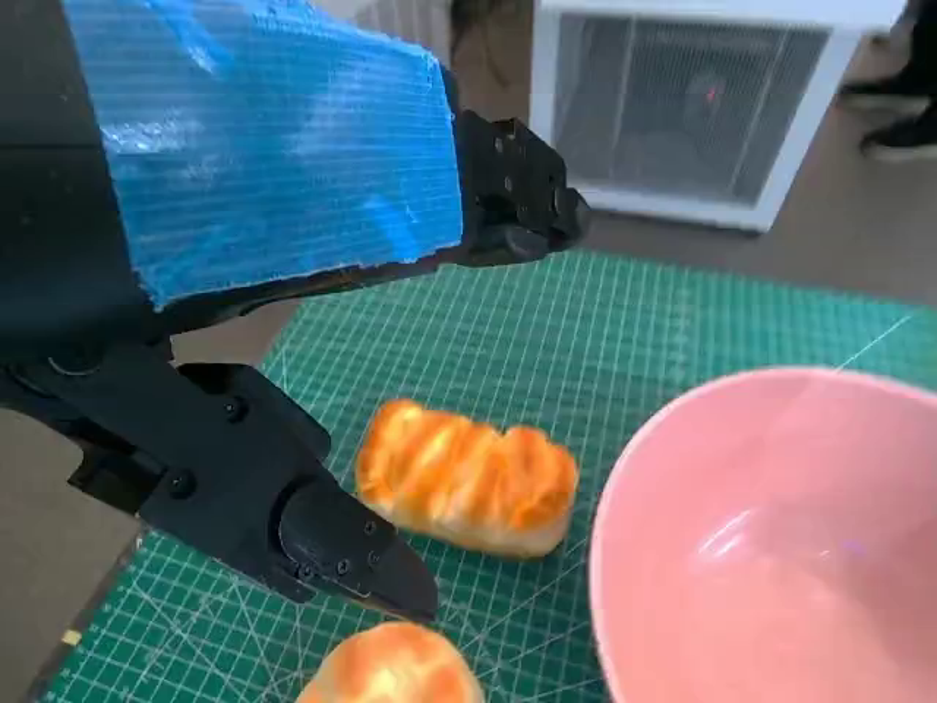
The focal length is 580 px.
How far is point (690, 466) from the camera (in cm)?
24.6
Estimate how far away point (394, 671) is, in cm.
21.6
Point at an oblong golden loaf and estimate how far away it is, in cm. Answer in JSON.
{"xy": [466, 478], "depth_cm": 27.2}
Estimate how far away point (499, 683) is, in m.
0.25
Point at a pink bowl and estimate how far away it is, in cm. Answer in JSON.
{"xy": [776, 544], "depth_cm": 27.2}
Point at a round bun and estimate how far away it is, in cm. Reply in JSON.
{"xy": [388, 670], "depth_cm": 21.6}
